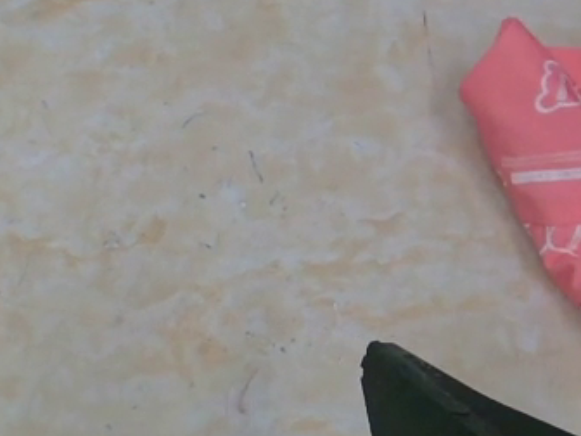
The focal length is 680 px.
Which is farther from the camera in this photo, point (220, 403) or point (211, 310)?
point (211, 310)

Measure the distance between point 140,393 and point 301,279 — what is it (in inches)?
4.45

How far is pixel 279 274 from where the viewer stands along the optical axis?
39.9cm

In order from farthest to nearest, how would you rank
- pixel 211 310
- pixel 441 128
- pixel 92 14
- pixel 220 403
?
pixel 92 14
pixel 441 128
pixel 211 310
pixel 220 403

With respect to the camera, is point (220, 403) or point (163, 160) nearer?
point (220, 403)

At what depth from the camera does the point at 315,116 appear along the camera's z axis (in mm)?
451

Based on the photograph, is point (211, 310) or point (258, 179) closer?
point (211, 310)

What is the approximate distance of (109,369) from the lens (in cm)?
37.0

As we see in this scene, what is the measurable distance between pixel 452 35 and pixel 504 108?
11.4cm

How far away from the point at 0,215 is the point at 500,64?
0.307 metres

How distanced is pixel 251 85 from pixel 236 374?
197 millimetres

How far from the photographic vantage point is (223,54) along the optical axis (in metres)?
0.473

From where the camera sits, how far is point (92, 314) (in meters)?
0.384

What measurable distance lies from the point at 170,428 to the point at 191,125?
0.196m

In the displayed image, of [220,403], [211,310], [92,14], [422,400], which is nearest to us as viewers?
[422,400]

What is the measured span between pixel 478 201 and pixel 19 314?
0.282 meters

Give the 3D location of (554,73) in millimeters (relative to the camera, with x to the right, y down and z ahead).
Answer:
(137, -75, 382)

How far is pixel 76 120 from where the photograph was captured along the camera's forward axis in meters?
0.445

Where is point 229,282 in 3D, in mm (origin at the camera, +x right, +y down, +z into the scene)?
(-37, 38, 396)

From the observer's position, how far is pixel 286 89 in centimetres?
46.1

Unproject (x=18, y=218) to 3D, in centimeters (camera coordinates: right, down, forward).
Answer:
(-17.2, 0.0, 41.1)

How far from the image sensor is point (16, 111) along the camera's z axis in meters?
0.448

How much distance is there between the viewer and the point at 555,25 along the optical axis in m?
0.489
